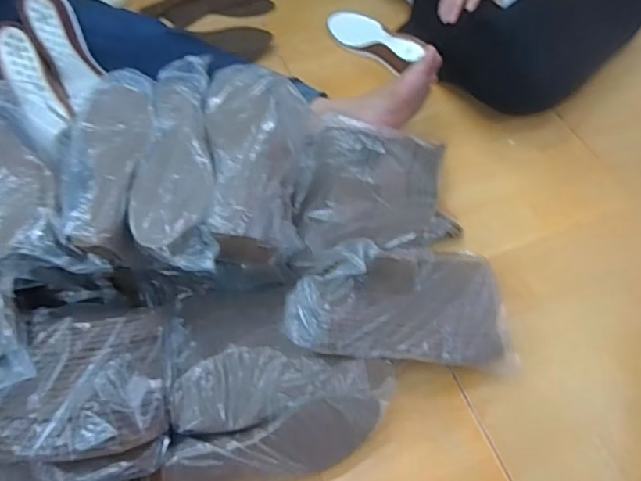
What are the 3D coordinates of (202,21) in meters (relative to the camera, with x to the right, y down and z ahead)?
(-0.248, -0.461, 1.121)

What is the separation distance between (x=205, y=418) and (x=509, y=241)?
0.50 m

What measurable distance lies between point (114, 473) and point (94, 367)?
0.10 meters

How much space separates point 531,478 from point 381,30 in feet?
2.73

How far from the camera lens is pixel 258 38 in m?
1.03

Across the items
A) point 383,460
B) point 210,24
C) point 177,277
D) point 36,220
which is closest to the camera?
point 36,220

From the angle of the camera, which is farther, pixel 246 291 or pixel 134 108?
pixel 246 291

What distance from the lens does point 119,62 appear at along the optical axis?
0.92 metres

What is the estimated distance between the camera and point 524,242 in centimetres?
77.7

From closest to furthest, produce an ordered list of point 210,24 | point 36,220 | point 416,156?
point 36,220
point 416,156
point 210,24

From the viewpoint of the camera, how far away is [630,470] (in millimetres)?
601

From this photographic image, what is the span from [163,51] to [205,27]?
0.686 ft

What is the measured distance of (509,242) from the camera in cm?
78.0

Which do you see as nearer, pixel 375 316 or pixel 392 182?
pixel 375 316

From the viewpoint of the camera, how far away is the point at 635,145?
878 millimetres

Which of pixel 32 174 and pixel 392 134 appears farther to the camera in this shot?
pixel 392 134

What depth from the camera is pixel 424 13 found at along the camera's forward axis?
1.05 meters

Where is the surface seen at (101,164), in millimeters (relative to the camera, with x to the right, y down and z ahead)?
(-234, -81, 572)

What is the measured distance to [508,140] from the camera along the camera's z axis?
892mm

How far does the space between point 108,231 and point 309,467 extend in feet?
1.07

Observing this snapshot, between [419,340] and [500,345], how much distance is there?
112 millimetres

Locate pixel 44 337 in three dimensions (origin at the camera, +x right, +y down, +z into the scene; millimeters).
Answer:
(-283, 100, 553)

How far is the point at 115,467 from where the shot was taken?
525 mm
